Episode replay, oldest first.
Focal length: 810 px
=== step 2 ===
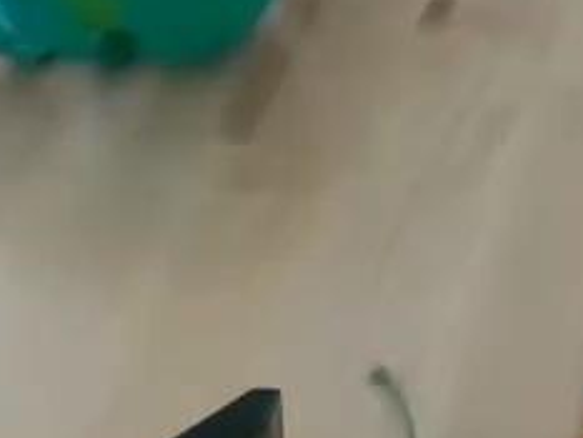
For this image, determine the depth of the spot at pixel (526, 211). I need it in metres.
around 0.211 m
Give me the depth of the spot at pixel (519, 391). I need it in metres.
around 0.185 m
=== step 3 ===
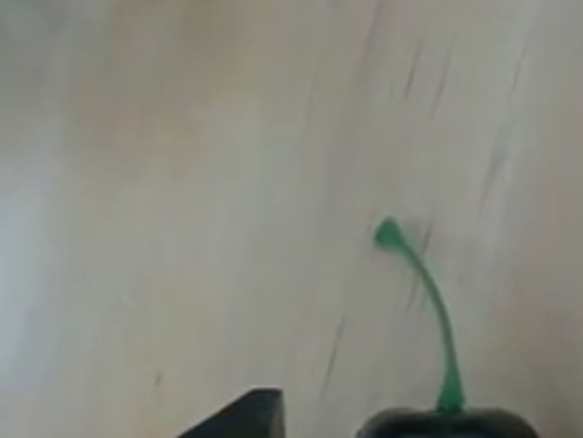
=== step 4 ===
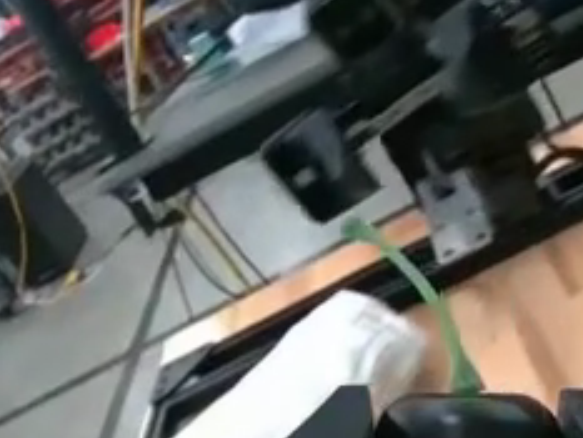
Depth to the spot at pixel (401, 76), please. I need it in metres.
around 0.480 m
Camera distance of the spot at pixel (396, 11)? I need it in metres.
around 0.469 m
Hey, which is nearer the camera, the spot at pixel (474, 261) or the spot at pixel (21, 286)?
the spot at pixel (474, 261)
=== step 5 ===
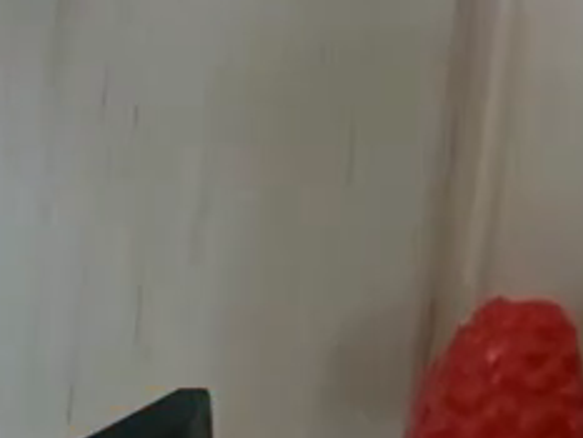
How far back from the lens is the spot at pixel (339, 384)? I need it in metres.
around 0.118 m
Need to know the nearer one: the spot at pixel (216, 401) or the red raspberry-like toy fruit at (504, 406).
the red raspberry-like toy fruit at (504, 406)
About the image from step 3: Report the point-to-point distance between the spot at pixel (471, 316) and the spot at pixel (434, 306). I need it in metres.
around 0.006 m
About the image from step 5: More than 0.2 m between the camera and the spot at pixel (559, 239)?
no
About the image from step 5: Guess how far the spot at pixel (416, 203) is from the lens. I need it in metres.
around 0.112 m
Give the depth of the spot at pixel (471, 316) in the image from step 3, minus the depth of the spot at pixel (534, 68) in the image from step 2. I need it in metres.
-0.122 m
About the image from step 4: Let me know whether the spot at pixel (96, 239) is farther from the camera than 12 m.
no
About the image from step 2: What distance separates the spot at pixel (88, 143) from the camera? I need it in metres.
around 0.248 m
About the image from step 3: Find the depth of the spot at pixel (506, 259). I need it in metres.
around 0.115 m
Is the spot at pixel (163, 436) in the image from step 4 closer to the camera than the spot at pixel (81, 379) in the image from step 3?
no
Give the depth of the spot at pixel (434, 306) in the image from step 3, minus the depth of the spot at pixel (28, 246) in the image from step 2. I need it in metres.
-0.115 m
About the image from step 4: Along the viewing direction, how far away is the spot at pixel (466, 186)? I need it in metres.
around 0.646 m
